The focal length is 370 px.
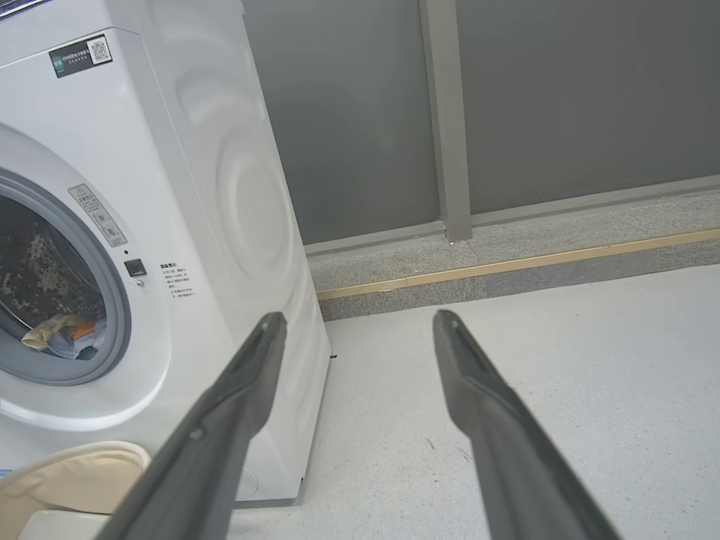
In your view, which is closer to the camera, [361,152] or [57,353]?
[57,353]

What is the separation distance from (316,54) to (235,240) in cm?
88.9

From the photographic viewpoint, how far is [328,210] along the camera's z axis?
1.38m

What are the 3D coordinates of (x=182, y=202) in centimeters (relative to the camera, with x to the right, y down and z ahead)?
(-21.4, -8.1, 44.1)

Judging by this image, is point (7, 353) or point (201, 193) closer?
point (201, 193)

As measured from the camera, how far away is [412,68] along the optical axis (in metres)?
1.18

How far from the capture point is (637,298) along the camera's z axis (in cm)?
100.8

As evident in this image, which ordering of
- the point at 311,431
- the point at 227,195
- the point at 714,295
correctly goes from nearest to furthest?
the point at 227,195
the point at 311,431
the point at 714,295

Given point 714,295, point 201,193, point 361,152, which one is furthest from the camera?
point 361,152

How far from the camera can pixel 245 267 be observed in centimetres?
58.3

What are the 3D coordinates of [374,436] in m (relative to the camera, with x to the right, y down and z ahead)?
(0.030, 0.349, 0.766)

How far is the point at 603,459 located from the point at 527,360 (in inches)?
11.18

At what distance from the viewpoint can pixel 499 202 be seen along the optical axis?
137.0 centimetres

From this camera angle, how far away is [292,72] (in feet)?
3.92

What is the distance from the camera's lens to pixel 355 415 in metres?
0.83

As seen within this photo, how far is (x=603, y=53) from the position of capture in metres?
1.16

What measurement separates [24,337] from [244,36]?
2.215 ft

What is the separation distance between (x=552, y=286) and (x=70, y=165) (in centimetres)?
120.0

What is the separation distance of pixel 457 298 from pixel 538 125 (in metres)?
0.67

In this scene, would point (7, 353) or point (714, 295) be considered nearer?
point (7, 353)

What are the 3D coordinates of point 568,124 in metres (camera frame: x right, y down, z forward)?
(0.720, -0.501, 1.250)

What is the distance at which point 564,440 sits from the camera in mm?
669

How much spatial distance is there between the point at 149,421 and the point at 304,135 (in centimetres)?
100.3
